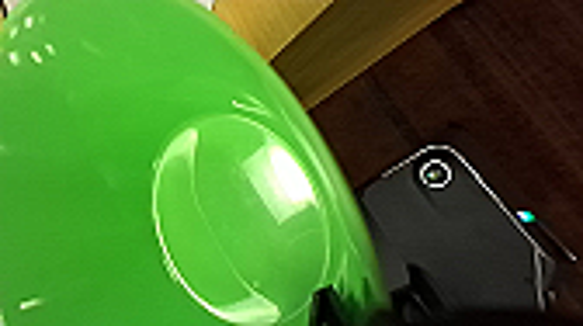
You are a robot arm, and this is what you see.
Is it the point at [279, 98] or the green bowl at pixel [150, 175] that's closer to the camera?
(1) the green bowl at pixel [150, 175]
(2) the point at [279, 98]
(2)
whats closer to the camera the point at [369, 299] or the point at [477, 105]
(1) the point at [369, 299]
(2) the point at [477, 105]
(1)
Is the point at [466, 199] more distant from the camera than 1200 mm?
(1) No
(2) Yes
(1)
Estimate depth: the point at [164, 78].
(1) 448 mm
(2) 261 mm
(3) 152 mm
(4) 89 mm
(3)
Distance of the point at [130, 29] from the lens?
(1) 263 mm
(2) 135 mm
(2)
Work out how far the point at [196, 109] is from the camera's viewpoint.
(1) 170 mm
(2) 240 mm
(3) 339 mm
(1)
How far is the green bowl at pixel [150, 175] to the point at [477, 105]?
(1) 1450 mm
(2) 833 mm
(2)
